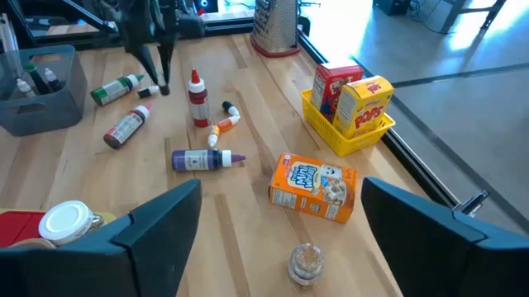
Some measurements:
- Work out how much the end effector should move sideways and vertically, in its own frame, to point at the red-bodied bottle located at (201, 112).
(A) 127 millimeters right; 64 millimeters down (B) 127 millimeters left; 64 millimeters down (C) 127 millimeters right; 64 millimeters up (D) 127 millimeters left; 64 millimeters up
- (B)
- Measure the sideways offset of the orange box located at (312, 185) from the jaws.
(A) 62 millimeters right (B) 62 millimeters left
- (A)
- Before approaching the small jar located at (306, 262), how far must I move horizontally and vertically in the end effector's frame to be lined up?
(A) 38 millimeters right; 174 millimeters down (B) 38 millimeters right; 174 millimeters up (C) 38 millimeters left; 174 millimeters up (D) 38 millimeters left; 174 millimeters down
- (A)
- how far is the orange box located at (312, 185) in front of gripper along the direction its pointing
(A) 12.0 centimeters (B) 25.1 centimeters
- (B)
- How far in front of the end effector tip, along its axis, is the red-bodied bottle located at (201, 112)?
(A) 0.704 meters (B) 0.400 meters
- (B)
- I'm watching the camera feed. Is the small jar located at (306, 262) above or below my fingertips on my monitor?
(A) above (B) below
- (B)
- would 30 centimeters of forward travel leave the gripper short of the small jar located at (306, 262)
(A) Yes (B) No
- (B)
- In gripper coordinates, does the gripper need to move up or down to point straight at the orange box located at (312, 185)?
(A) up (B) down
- (B)
